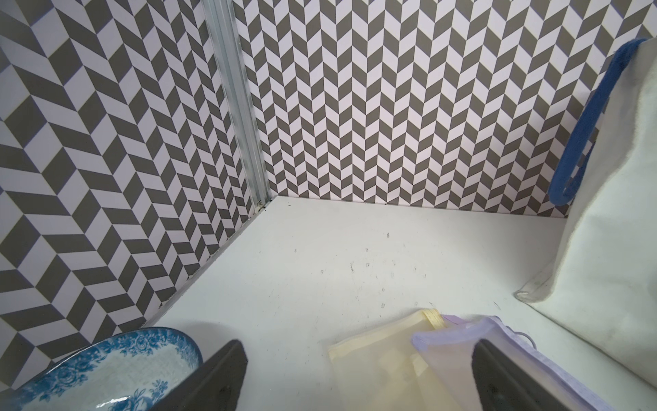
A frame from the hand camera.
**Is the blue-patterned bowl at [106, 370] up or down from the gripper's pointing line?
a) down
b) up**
a

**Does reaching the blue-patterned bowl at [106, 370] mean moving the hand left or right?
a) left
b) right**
a

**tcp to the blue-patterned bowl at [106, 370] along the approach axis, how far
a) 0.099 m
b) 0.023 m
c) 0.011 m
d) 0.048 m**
d

